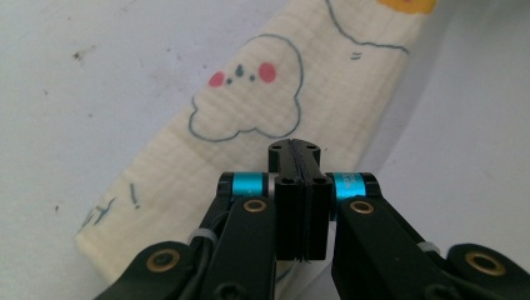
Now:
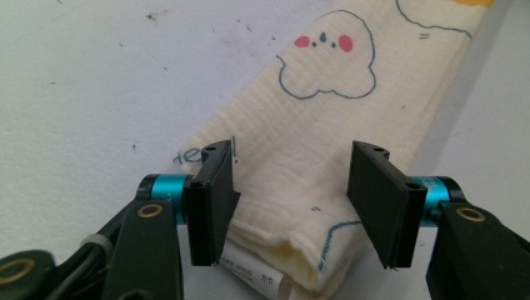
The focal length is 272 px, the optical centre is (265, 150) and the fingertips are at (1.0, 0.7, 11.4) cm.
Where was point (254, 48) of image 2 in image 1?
[183, 81]
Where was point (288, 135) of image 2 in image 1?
[201, 175]
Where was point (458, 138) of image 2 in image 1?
[396, 165]
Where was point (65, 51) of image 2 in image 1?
out of view
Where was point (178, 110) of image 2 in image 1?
[102, 162]
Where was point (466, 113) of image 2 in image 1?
[408, 134]
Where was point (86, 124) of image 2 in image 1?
[9, 187]
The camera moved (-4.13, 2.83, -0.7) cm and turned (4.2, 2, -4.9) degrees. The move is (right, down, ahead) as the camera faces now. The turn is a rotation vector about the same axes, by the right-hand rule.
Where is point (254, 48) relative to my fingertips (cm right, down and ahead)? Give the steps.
Match in image 1: (183, 81)
Lens distortion: small
Without the rotation = (183, 81) rotated by (-4.2, -2, 4.9) degrees = (179, 94)
Parallax in x = 179 - 254 = -75 px
Pixels from centre = 179 - 265 = -86 px
Depth = (focal length * move right - pixels from centre * move ahead) / parallax = (272 * (-4.13) - (-86) * (-0.7)) / (-75) = (-1123.36 - 60.2) / (-75) = -1183.56 / (-75) = 15.8 cm
Right of the camera = (x - centre x) * depth / focal length = (254 - 265) * 15.8 / 272 = -0.6 cm
Down from the camera = (y - centre y) * depth / focal length = (48 - 150) * 15.8 / 272 = -5.9 cm
Offset = (right, down, depth) - fingertips = (-0.6, -5.9, 15.8) - (1.0, 0.7, 11.4) = (-1.6, -6.6, 4.4) cm
Between the fingers? no
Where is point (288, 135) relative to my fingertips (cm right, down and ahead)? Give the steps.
Match in image 1: (201, 175)
Lens distortion: small
Without the rotation = (201, 175) rotated by (-4.2, -2, 4.9) degrees = (187, 189)
Parallax in x = 187 - 288 = -101 px
Pixels from centre = 187 - 265 = -78 px
Depth = (focal length * move right - pixels from centre * move ahead) / parallax = (272 * (-4.13) - (-78) * (-0.7)) / (-101) = (-1123.36 - 54.6) / (-101) = -1177.96 / (-101) = 11.7 cm
Right of the camera = (x - centre x) * depth / focal length = (288 - 265) * 11.7 / 272 = 1.0 cm
Down from the camera = (y - centre y) * depth / focal length = (135 - 150) * 11.7 / 272 = -0.6 cm
Offset = (right, down, depth) - fingertips = (1.0, -0.6, 11.7) - (1.0, 0.7, 11.4) = (0.0, -1.3, 0.3) cm
Between the fingers? maybe
